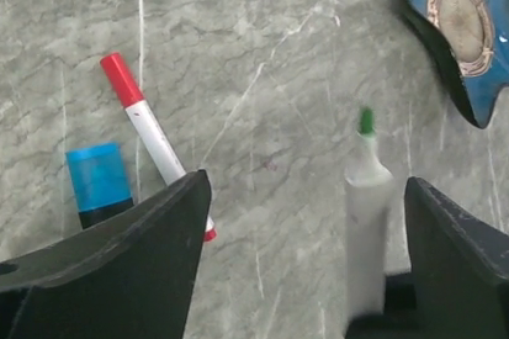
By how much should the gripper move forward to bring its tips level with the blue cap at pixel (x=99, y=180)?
Around 5.6cm to go.
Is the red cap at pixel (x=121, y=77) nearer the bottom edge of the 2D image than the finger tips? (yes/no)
No.
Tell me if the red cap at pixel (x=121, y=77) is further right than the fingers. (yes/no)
no
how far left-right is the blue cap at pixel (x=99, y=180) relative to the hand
It's 11.4cm to the left.
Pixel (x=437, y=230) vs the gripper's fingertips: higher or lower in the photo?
In the photo, pixel (x=437, y=230) appears lower than the gripper's fingertips.
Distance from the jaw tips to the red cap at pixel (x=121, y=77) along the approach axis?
11.2cm along the approach axis.
